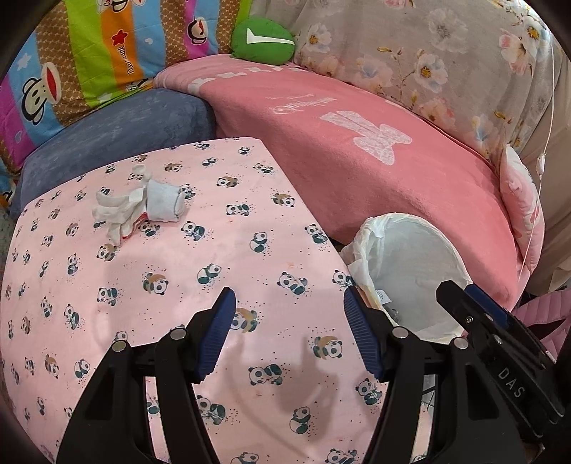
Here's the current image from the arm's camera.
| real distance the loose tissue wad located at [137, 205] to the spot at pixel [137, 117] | 49 centimeters |
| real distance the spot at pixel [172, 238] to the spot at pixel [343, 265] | 23 centimeters |
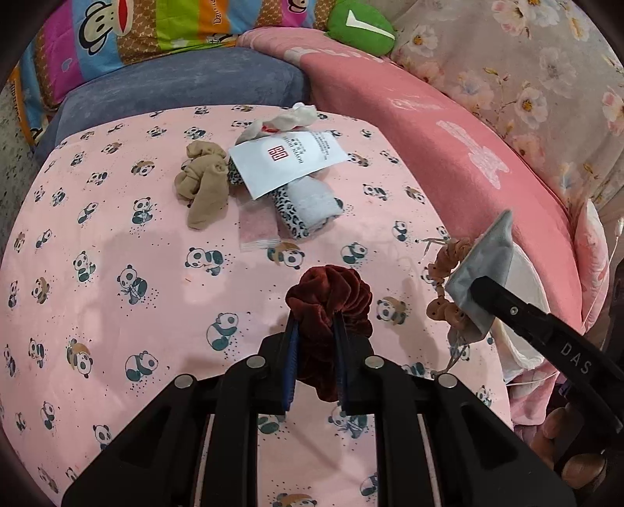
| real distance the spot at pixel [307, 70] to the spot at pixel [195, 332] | 70 centimeters |
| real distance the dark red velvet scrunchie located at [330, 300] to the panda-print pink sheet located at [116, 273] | 19 centimeters |
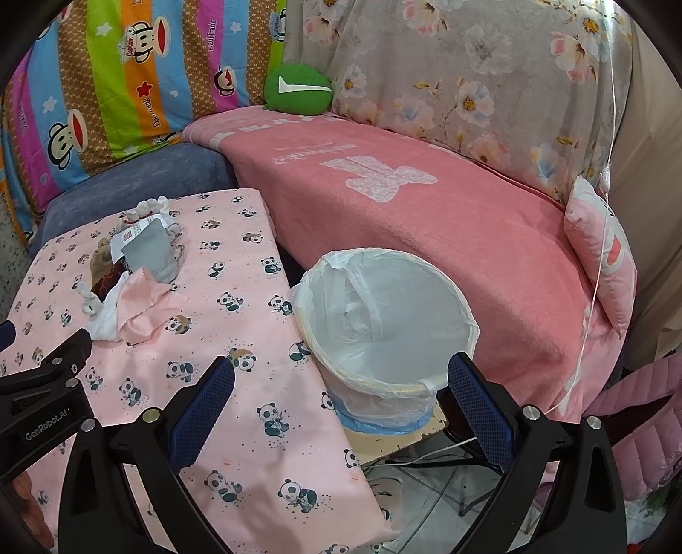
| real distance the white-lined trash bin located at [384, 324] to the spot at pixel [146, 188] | 76 centimeters |
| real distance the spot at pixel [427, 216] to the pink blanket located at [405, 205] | 5 centimeters |
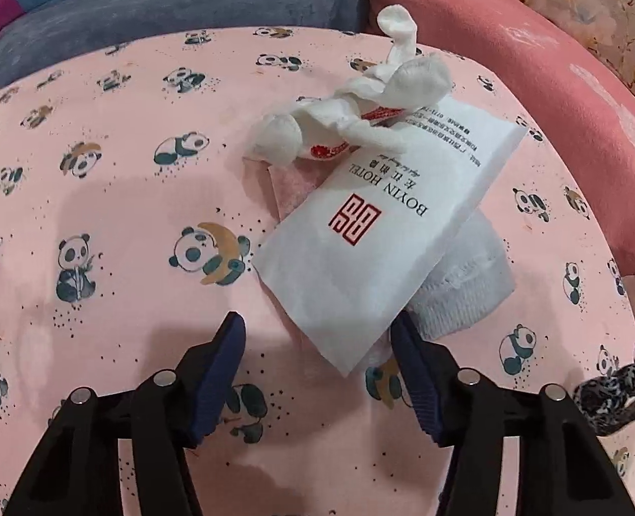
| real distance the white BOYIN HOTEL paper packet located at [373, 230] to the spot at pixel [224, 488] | 11 centimeters |
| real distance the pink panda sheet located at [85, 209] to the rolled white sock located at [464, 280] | 18 centimeters |
